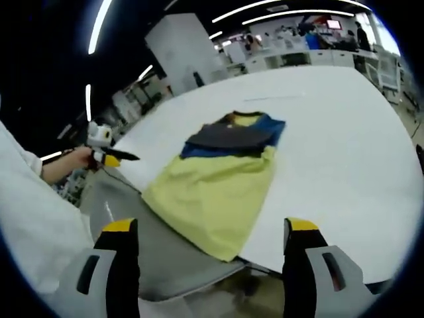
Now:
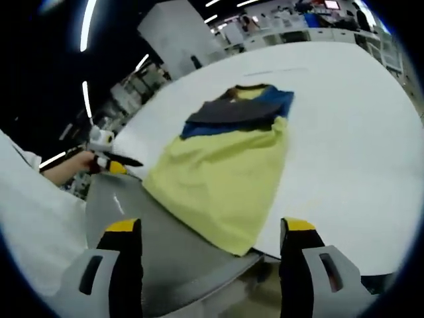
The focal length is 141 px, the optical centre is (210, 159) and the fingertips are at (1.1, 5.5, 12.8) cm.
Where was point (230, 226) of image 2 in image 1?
[220, 238]
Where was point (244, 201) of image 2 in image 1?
[233, 217]
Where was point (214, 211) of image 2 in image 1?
[208, 225]
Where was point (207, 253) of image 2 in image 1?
[199, 260]
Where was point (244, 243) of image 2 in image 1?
[231, 251]
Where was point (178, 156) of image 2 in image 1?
[177, 174]
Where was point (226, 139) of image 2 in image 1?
[221, 163]
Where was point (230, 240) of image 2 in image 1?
[219, 249]
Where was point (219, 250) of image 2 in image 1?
[209, 257]
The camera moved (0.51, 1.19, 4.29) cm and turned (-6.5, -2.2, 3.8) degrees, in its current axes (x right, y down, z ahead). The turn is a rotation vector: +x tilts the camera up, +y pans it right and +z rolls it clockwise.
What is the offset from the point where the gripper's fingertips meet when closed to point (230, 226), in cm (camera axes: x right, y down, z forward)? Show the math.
Same point in image 1: (220, 238)
Lens distortion: too large to triangulate
Depth by eye ≈ 18.7 cm
Right of the camera ≈ 3.0 cm
Down from the camera ≈ 9.8 cm
From the fingertips = (right, down, depth) − fingertips = (3.0, 9.8, 18.7) − (1.1, 5.5, 12.8) = (1.9, 4.3, 5.9) cm
Is that point where the fingertips would close? no
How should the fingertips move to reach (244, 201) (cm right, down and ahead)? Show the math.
Same point in image 1: (233, 217)
Lens distortion: small
Corrected for the turn = (233, 217) rotated by (6.5, 2.2, -3.8) degrees = (241, 198)
Disparity in x = 241 − 244 = -3 px, too small to triangulate
Depth by eye ≈ 20.5 cm
Right of the camera ≈ 5.2 cm
Down from the camera ≈ 6.4 cm
From the fingertips = (right, down, depth) − fingertips = (5.2, 6.4, 20.5) − (1.1, 5.5, 12.8) = (4.1, 0.9, 7.7) cm
Is that point where the fingertips would close? no
